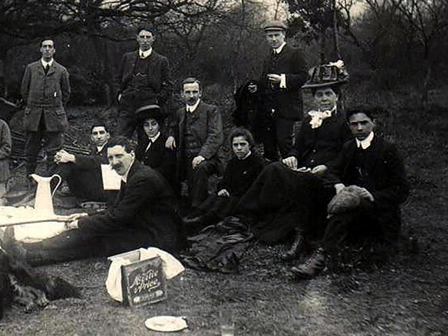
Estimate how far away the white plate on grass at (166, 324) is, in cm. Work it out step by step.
Edges: (144, 323), (187, 323)
True size ≈ 21.1 cm
Size in pixels = 187 − 144 = 43 px
Focal length ≈ 610 px
Distance from the camera = focal length × true size ÷ size in pixels = 610 × 21.1 ÷ 43 = 299.3 cm
